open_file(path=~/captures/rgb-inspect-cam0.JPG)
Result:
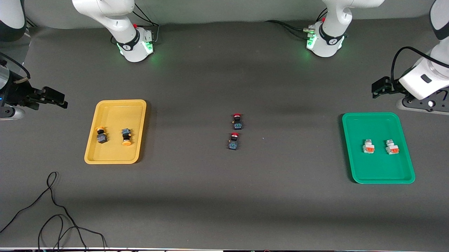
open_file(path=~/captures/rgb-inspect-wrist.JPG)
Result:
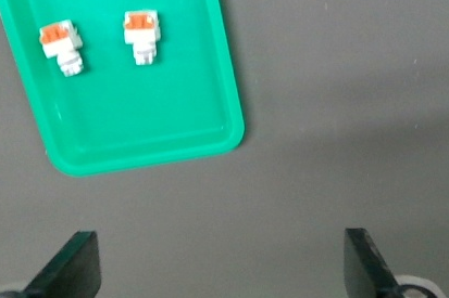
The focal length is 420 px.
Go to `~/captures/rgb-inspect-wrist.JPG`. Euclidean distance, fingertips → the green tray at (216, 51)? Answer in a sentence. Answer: It's 36.5 centimeters.
